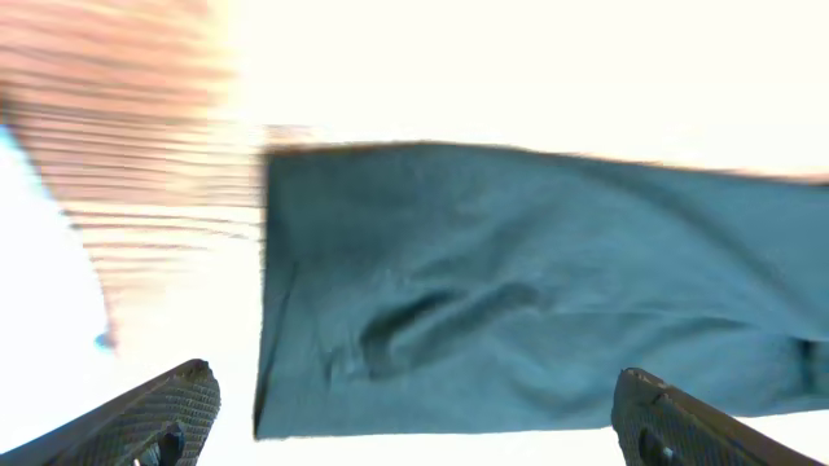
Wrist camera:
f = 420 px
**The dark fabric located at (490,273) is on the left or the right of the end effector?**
right

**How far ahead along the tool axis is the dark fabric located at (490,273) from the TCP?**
13.9 cm

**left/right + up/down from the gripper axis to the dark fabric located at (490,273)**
4.4 cm right, 5.6 cm down

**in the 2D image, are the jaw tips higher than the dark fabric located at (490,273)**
no

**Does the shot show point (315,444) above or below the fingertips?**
below

